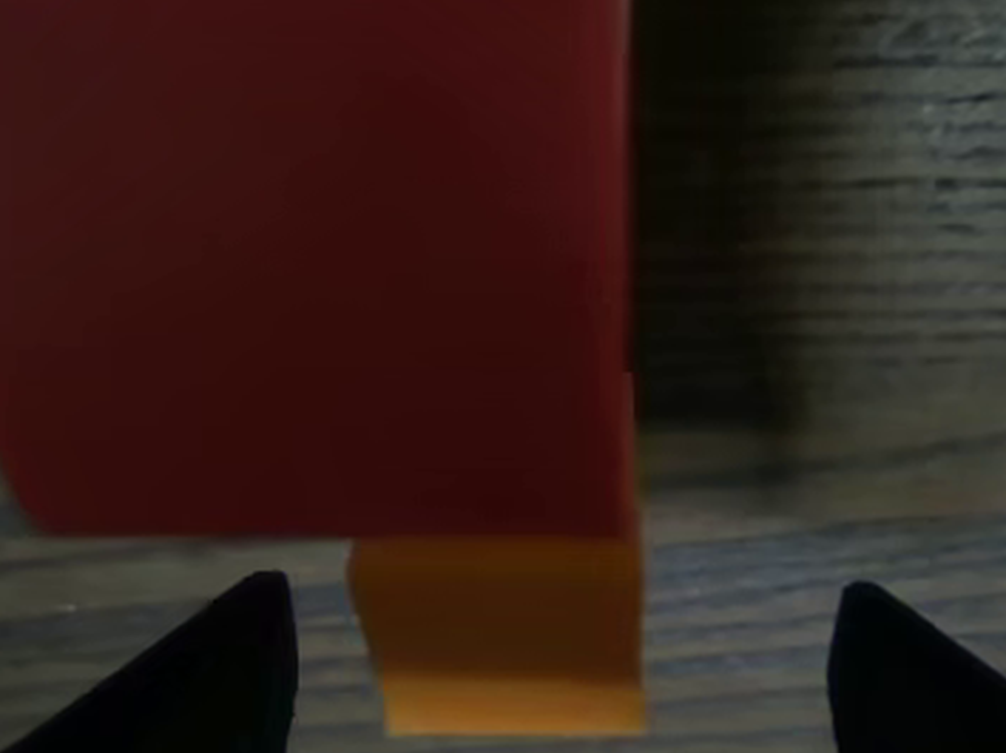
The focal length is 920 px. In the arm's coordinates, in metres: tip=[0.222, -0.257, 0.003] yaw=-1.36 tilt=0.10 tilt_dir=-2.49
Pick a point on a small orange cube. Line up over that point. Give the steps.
Small orange cube: pixel (501, 632)
Where the gripper would land: (553, 635)
Offset right in the picture ~ -0.005 m
Offset up in the picture ~ 0.012 m
Picture right, in the arm's axes = (cos(yaw), sin(yaw)) = (cos(-1.36), sin(-1.36)) = (0.209, -0.978)
Picture up, in the arm's axes = (-sin(yaw), cos(yaw)) = (0.978, 0.209)
Move = offset right * picture right + offset up * picture up = -0.005 * (0.209, -0.978) + 0.012 * (0.978, 0.209) = (0.011, 0.007) m
New position = tip + move = (0.222, -0.257) + (0.011, 0.007) = (0.233, -0.250) m
Length of the move = sqrt(0.011**2 + 0.007**2) = 0.013 m
Lined up already (within 0.02 m)? 0.013 < 0.02, so yes
